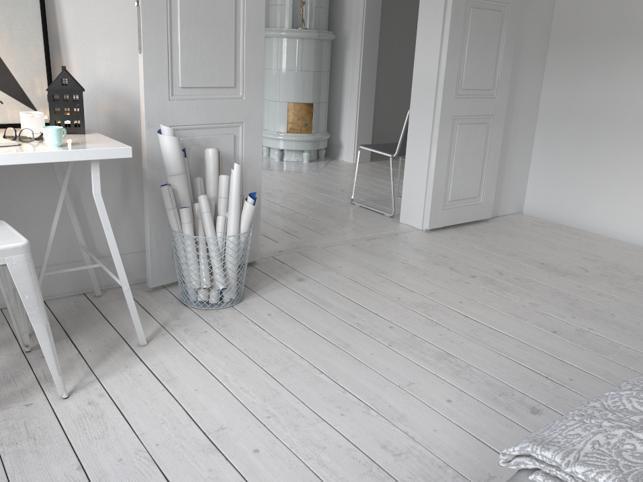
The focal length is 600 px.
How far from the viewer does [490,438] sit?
1.85 m

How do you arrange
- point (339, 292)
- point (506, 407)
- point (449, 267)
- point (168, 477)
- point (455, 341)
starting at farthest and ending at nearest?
1. point (449, 267)
2. point (339, 292)
3. point (455, 341)
4. point (506, 407)
5. point (168, 477)

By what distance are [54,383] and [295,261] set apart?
156 centimetres

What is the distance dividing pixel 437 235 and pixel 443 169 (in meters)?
0.44

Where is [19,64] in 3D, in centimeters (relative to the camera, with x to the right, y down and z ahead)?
(-117, -69, 229)

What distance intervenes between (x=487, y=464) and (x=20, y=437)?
4.47 feet

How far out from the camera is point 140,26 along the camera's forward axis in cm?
245

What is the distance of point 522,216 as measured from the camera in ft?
15.1

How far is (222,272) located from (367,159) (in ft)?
13.6

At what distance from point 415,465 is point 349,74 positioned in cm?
518

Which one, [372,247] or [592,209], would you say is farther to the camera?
[592,209]

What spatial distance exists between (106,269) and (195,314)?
439 millimetres

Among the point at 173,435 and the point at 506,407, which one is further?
the point at 506,407

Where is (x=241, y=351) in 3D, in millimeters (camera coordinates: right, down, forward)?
(-310, 427, 2310)

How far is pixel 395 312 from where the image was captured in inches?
108

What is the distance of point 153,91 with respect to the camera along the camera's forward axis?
2555 mm

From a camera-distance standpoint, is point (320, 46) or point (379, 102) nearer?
point (320, 46)

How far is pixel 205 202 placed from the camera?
268cm

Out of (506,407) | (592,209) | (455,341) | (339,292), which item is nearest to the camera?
(506,407)

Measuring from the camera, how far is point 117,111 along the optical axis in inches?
104

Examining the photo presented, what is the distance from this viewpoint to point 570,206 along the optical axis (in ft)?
14.4

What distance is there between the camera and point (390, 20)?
23.8 ft

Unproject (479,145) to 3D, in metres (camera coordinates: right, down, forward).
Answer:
(1.08, -0.65, 4.08)
